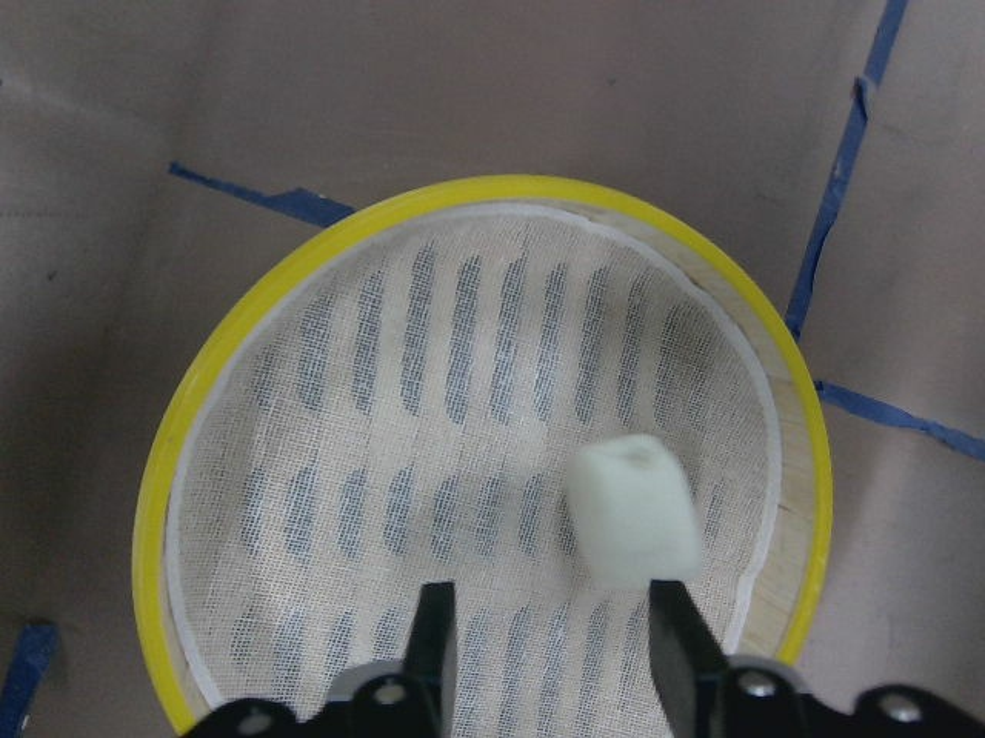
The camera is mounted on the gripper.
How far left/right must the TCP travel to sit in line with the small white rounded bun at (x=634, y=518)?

Close to 2.7 centimetres to the right.

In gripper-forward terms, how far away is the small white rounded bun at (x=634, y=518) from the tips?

About 4.3 centimetres.

